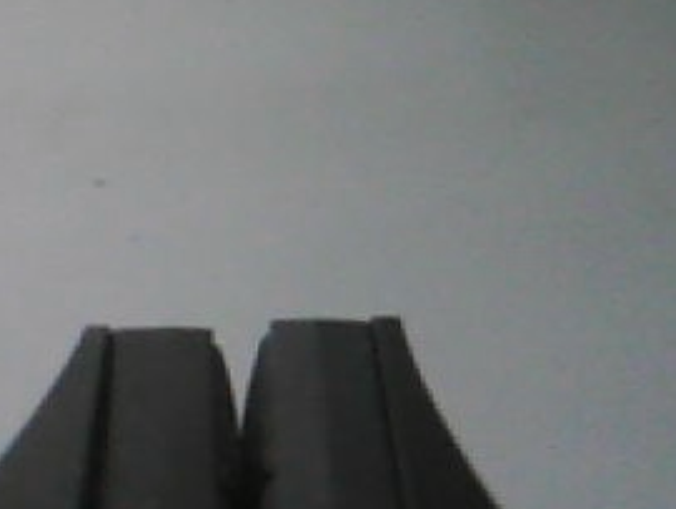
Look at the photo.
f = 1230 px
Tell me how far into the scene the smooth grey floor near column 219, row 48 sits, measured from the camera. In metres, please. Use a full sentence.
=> The smooth grey floor near column 219, row 48 has a depth from the camera of 2.495 metres.
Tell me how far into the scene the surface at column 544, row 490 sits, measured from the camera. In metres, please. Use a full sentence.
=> The surface at column 544, row 490 has a depth from the camera of 1.445 metres.
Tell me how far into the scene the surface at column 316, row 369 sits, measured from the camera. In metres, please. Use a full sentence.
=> The surface at column 316, row 369 has a depth from the camera of 0.128 metres.
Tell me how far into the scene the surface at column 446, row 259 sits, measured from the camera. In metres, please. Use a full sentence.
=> The surface at column 446, row 259 has a depth from the camera of 1.836 metres.
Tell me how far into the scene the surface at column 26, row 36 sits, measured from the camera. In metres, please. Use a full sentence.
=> The surface at column 26, row 36 has a depth from the camera of 2.576 metres.
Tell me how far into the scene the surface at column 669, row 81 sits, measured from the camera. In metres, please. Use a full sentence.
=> The surface at column 669, row 81 has a depth from the camera of 2.336 metres.
